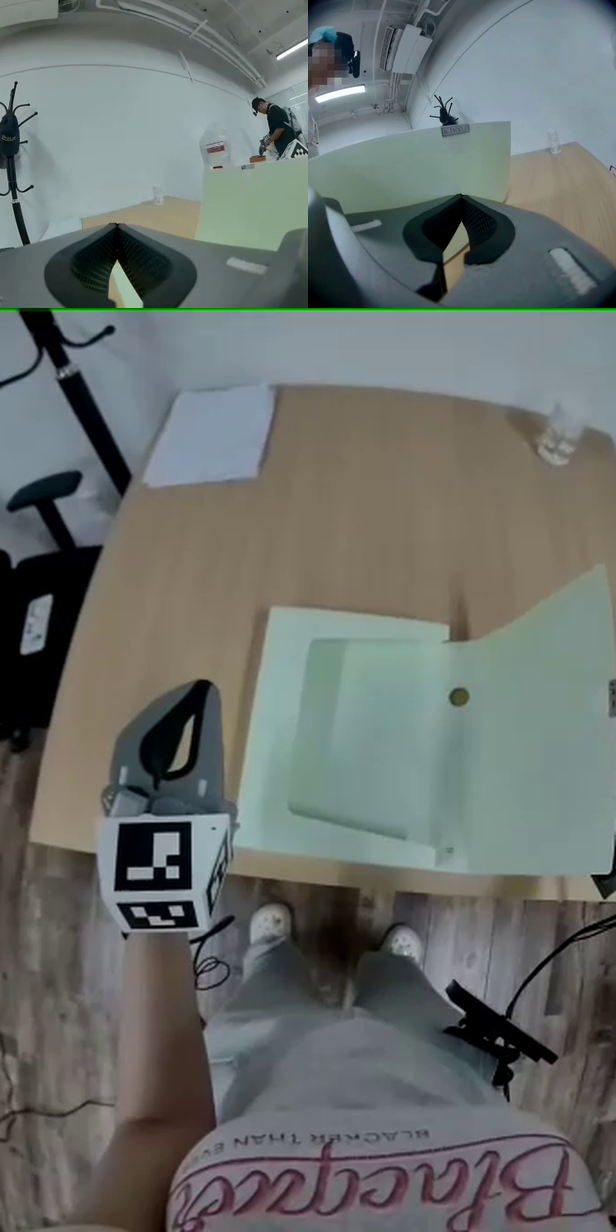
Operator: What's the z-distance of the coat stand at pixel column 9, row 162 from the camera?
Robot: 15.3 inches
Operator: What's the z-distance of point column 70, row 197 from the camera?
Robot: 27.4 inches
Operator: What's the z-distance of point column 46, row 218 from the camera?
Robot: 22.6 inches
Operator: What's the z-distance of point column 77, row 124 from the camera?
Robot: 32.0 inches
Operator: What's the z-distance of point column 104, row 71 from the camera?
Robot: 40.4 inches
